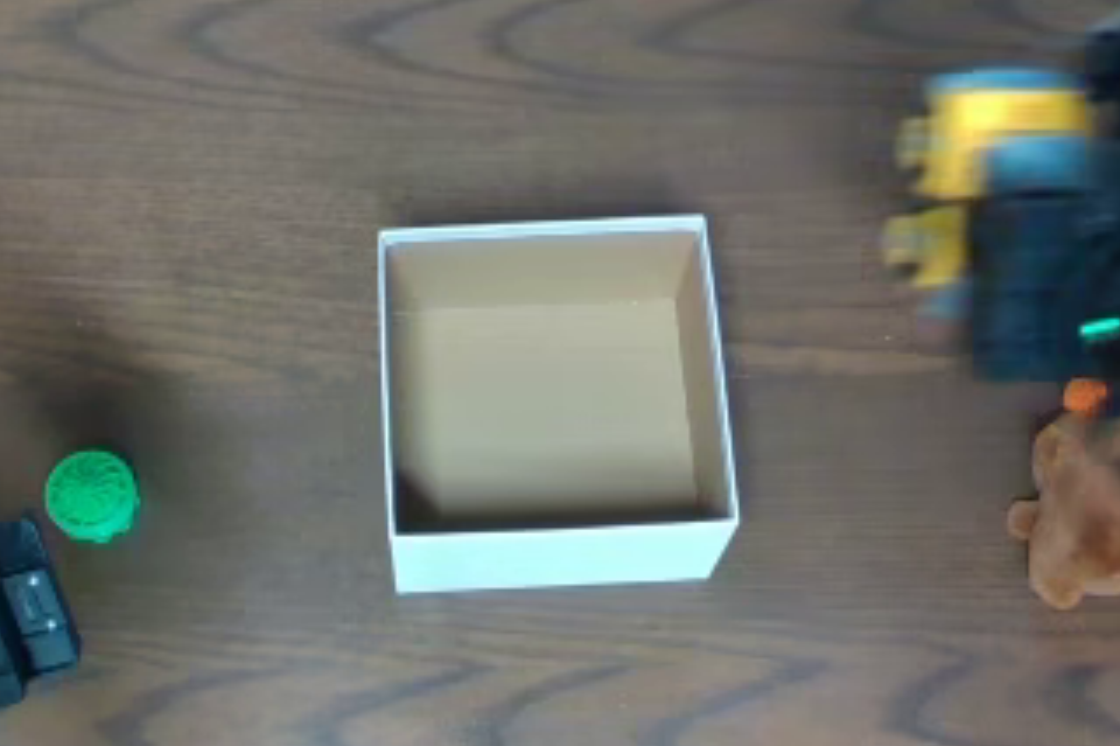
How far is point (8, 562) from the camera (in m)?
0.630
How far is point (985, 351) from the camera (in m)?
0.584
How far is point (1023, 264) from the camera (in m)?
0.571
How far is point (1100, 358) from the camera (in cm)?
55.0
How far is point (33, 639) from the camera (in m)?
0.638
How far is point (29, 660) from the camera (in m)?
0.641
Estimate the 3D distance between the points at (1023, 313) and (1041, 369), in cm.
2.4
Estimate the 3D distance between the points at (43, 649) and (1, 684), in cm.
2.5
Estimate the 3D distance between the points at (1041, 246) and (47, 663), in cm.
40.9
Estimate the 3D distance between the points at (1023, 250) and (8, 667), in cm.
40.8
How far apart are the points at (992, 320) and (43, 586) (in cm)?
37.2
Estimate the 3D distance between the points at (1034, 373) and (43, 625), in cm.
39.1
